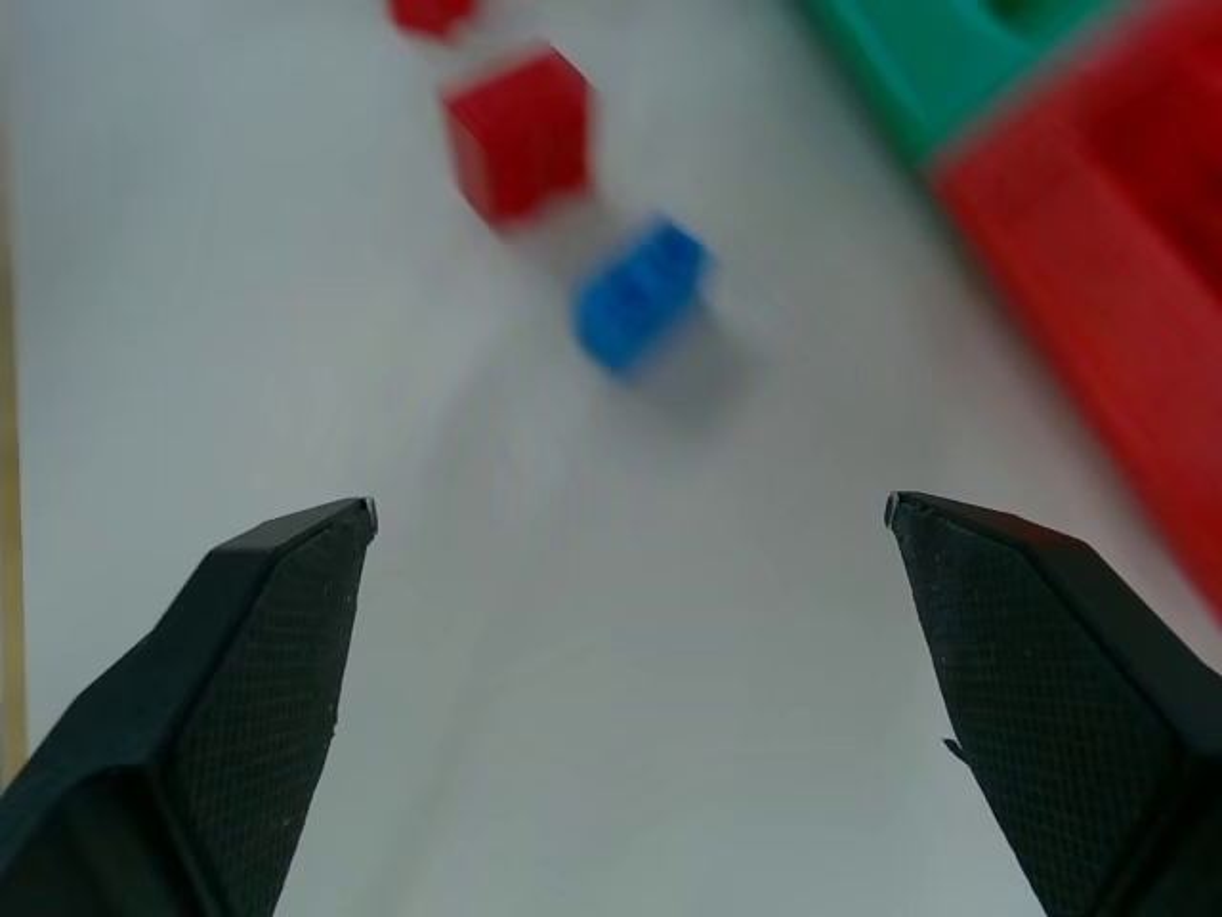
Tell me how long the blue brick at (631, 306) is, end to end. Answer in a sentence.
The overall length of the blue brick at (631, 306) works out to 1.5 inches.
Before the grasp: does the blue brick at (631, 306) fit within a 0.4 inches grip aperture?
no
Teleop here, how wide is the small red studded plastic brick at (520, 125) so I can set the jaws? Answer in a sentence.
The estimated width of the small red studded plastic brick at (520, 125) is 1.5 inches.
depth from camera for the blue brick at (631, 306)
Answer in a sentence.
The distance between the lens and the blue brick at (631, 306) is 7.3 inches.
